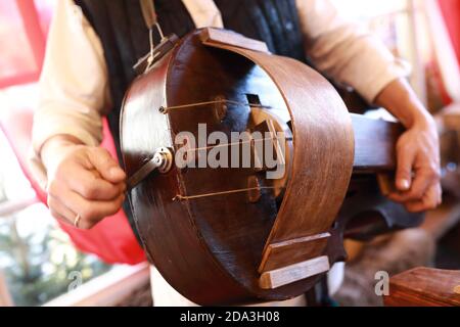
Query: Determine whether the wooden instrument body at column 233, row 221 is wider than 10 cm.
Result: Yes
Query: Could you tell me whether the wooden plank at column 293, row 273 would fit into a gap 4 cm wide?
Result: Yes
